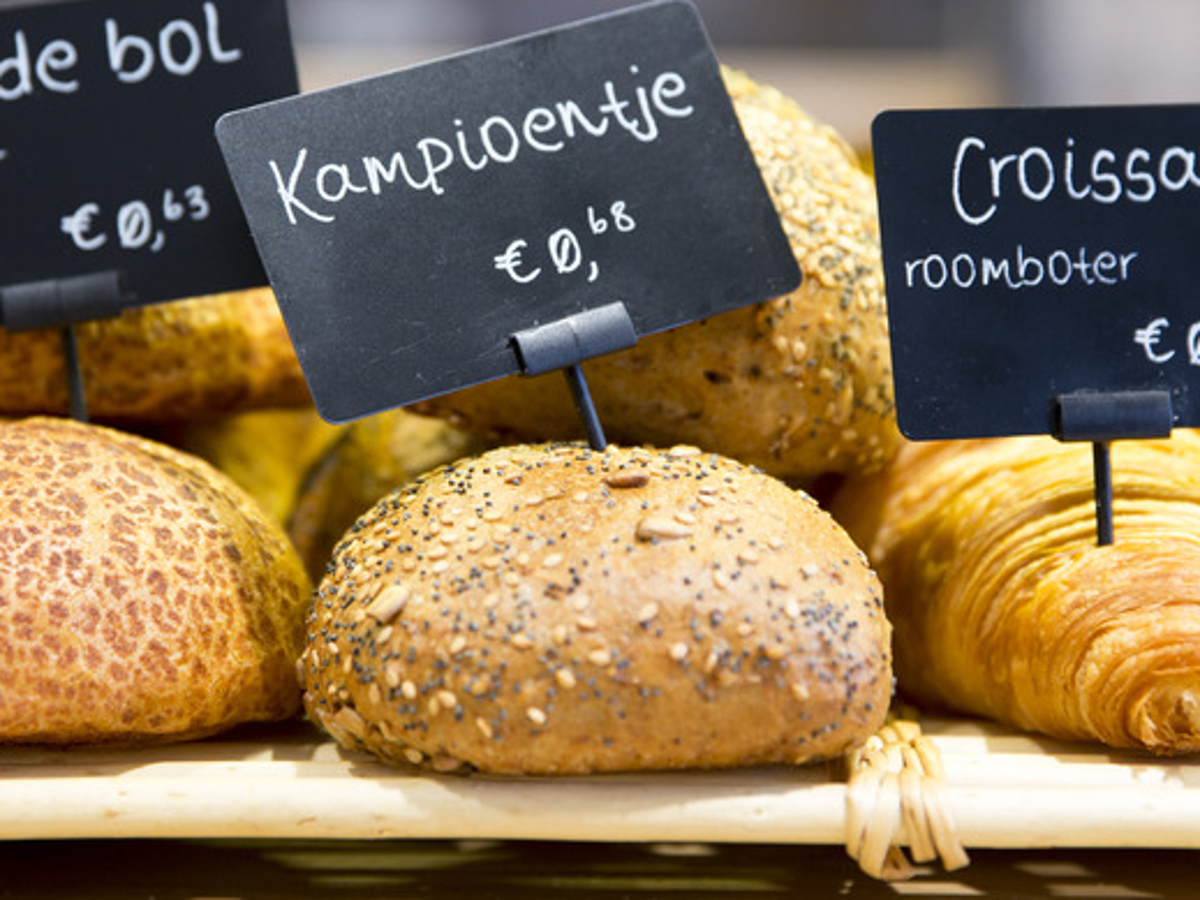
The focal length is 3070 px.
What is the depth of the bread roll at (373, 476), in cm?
56.5
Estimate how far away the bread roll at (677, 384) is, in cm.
52.8
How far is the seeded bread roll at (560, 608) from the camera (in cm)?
47.4
